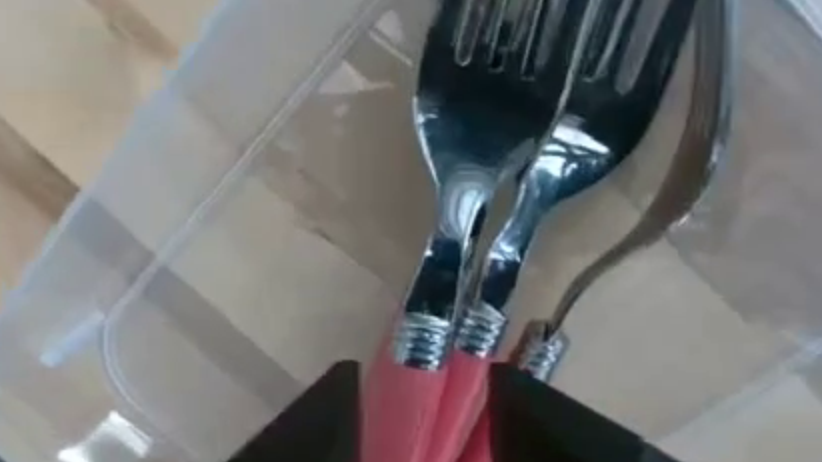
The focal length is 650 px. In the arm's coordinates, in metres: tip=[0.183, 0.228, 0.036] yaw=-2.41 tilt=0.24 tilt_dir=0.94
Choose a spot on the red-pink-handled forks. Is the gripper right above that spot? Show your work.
Red-pink-handled forks: pixel (469, 215)
Where the gripper would land: (444, 338)
Offset right in the picture ≈ 0.002 m
Offset up in the picture ≈ 0.023 m
Picture right, in the arm's axes = (cos(yaw), sin(yaw)) = (cos(-2.41), sin(-2.41)) = (-0.744, -0.668)
Picture up, in the arm's axes = (-sin(yaw), cos(yaw)) = (0.668, -0.744)
Move = offset right × picture right + offset up × picture up = 0.002 × (-0.744, -0.668) + 0.023 × (0.668, -0.744) = (0.014, -0.018) m
Target = tip + move = (0.183, 0.228) + (0.014, -0.018) = (0.197, 0.210) m
Distance to move = √(0.014² + (-0.018)²) = 0.023 m
Lined up (within 0.02 m)? 0.023 ≥ 0.02, so no
